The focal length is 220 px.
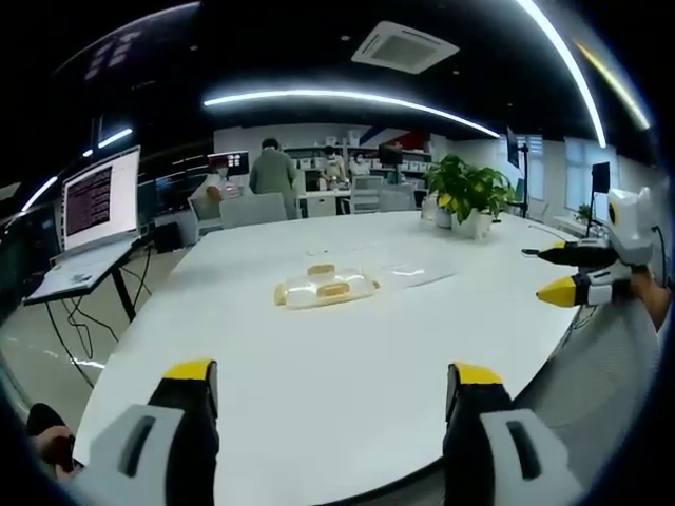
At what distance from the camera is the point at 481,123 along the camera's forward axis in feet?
14.138

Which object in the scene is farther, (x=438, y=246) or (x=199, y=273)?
(x=438, y=246)

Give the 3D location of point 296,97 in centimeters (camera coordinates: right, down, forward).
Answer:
(-86.7, -376.4, 405.4)

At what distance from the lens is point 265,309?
388 millimetres

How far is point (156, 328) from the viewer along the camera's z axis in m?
0.309

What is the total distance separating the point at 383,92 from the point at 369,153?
2.242 metres

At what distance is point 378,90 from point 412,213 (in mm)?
4097

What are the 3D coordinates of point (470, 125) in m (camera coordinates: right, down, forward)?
(3.982, -3.954, 4.697)

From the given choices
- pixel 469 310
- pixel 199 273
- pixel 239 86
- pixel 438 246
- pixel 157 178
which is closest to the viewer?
pixel 469 310

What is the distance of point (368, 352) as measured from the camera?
11.03 inches

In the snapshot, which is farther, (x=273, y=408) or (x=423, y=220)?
(x=423, y=220)

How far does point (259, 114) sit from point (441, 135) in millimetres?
5687

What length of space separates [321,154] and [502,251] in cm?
575.1

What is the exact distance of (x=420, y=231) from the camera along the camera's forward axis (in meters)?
0.891

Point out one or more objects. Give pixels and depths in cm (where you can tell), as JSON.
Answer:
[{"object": "white table", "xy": [316, 401], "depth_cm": 21.0}, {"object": "clear plastic container", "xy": [325, 287]}, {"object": "potted plant", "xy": [469, 195], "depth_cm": 70.0}, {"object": "stand", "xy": [124, 294]}]

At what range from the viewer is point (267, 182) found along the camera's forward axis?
8.212 feet

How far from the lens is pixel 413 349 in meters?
0.277

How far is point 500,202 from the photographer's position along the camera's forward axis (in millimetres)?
665
